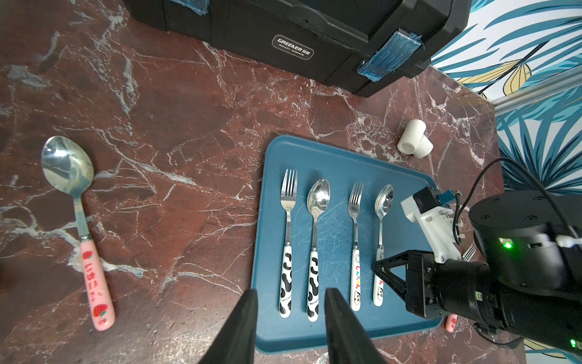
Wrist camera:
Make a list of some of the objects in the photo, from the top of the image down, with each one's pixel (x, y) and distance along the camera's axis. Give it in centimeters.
black plastic toolbox: [326, 42]; 26.5 cm
white plastic pipe fitting: [413, 141]; 39.4 cm
blue tray: [313, 161]; 32.5 cm
spoon with pink handle: [65, 165]; 19.3 cm
fork with cow-print handle: [289, 187]; 29.5 cm
spoon with cow-print handle: [318, 197]; 29.4 cm
fork with white handle: [353, 206]; 33.9 cm

